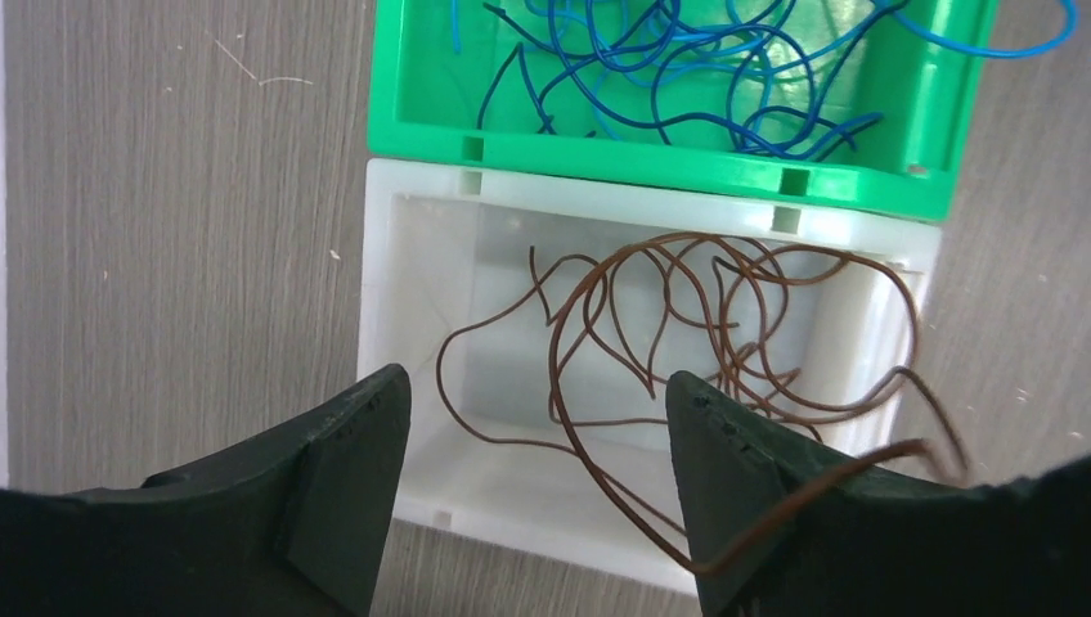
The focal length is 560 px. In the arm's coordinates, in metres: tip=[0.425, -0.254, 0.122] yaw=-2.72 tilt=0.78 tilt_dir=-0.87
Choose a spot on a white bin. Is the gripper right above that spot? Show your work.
White bin: pixel (456, 219)
Where the gripper would land: (596, 325)
Gap right in the picture ≈ -0.049 m
Gap up in the picture ≈ 0.044 m
Picture right, in the arm's axes = (cos(yaw), sin(yaw)) = (cos(-2.72), sin(-2.72)) = (-0.912, -0.409)
Picture up, in the arm's axes = (-sin(yaw), cos(yaw)) = (0.409, -0.912)
Move = gap right · picture right + gap up · picture up = -0.049 · (-0.912, -0.409) + 0.044 · (0.409, -0.912) = (0.063, -0.020) m
Goal = tip + move = (0.425, -0.254) + (0.063, -0.020) = (0.488, -0.274) m
Length of the move = √(0.063² + (-0.020)²) = 0.066 m
Lined up (within 0.02 m)? 0.066 ≥ 0.02, so no
